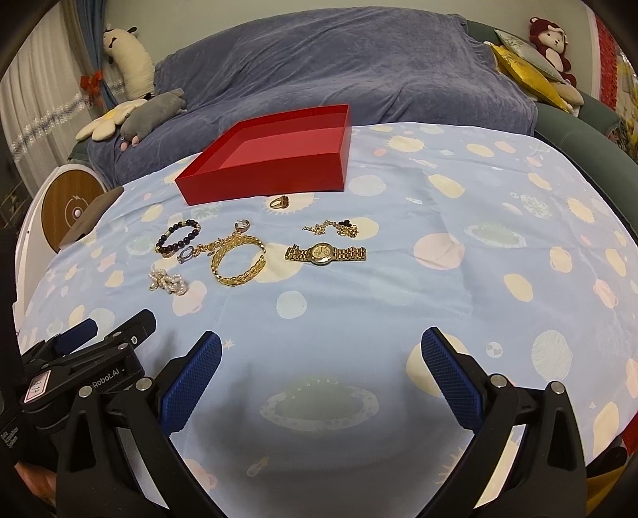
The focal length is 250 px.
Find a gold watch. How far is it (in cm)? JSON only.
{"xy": [319, 254], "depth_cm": 21.9}
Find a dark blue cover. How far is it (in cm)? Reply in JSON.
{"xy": [399, 65], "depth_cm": 87.4}
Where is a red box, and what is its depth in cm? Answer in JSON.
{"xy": [269, 152], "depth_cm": 40.7}
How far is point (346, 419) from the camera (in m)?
0.126
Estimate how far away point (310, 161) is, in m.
0.259
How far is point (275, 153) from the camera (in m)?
0.395
